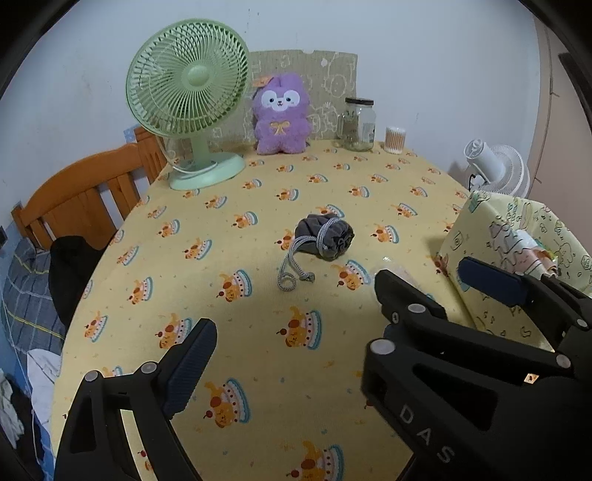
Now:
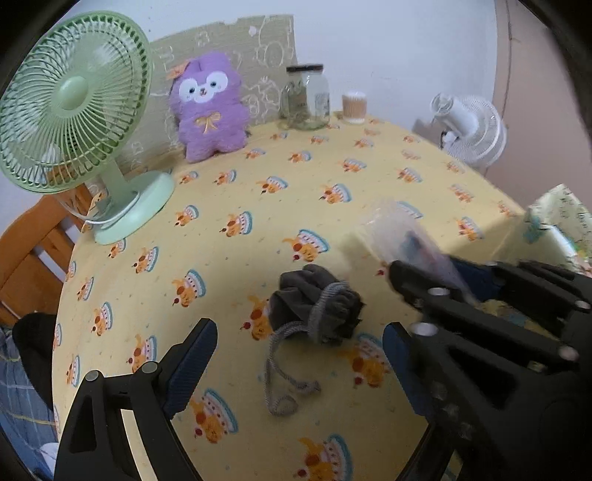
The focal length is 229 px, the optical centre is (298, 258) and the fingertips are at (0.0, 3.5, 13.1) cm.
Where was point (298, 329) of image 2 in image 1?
[310, 239]
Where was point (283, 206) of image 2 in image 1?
[321, 191]
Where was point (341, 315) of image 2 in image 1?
[338, 231]
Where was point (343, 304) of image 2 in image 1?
[340, 226]
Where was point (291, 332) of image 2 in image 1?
[304, 240]
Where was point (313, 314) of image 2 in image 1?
[321, 231]
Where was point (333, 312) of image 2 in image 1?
[333, 228]
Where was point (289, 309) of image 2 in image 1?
[309, 227]
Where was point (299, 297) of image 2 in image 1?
[316, 222]
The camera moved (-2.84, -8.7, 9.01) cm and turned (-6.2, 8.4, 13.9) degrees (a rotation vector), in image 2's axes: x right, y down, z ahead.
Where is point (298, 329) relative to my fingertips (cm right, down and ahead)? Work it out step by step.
Match in image 1: (310, 239)
Lens distortion: small
With the camera's turn undone = (310, 239) rotated by (6.2, -8.4, -13.9) degrees = (269, 215)
Shift in y = 215 − 329 = -114 px
Pixels from centre = 215 − 258 = -43 px
Depth = (focal length × move down − pixels from centre × move ahead) ÷ shift = (229 × (-8.7) − (-43) × 9.01) ÷ (-114) = (-1992.3 − (-387.43)) ÷ (-114) = -1604.87 ÷ (-114) = 14.1 cm
Right of the camera ≈ 0.0 cm
Down from the camera ≈ 4.5 cm
Offset = (right, down, depth) − fingertips = (0.0, 4.5, 14.1) − (0.0, 3.5, 13.1) = (0.0, 1.0, 1.0) cm
Between the fingers? maybe
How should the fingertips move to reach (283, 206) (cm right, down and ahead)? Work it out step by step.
Match in image 1: (321, 191)
Lens distortion: too large to triangulate
Depth ≈ 25.0 cm
Right of the camera ≈ -1.6 cm
Down from the camera ≈ -5.9 cm
Offset = (right, down, depth) − fingertips = (-1.6, -5.9, 25.0) − (0.0, 3.5, 13.1) = (-1.6, -9.4, 11.9) cm
Between the fingers? no
